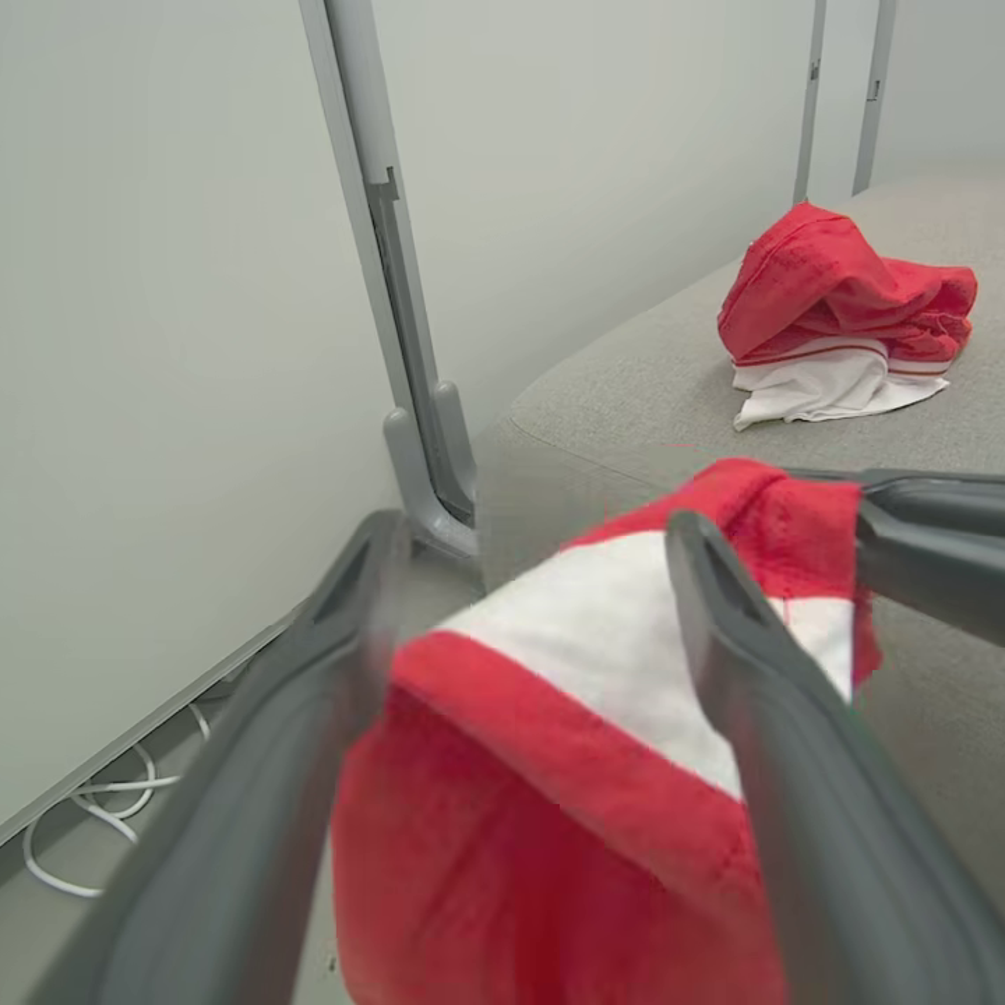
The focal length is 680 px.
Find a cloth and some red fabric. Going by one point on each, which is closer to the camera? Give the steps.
Cloth: pixel (519, 695), depth ≈ 11.3 cm
Red fabric: pixel (822, 295), depth ≈ 42.8 cm
Depths: 11.3 < 42.8
Answer: cloth
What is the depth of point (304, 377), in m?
0.699
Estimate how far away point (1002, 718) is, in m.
0.354
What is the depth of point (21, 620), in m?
0.555
